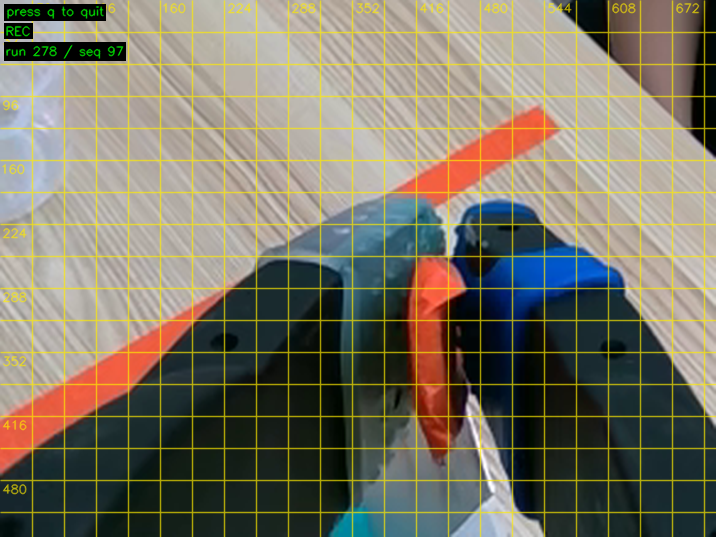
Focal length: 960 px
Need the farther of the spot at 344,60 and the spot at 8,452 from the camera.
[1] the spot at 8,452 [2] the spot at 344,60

[2]

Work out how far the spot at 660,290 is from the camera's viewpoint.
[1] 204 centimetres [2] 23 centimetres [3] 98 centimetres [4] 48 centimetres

[4]

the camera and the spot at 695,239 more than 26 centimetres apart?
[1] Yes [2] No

[1]

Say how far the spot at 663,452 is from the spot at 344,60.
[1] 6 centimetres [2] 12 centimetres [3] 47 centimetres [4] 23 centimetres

[3]

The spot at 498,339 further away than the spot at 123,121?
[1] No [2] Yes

[1]

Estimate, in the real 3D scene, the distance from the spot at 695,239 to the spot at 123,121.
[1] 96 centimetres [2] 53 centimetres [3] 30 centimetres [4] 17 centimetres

[3]

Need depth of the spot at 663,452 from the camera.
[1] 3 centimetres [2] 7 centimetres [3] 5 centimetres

[2]

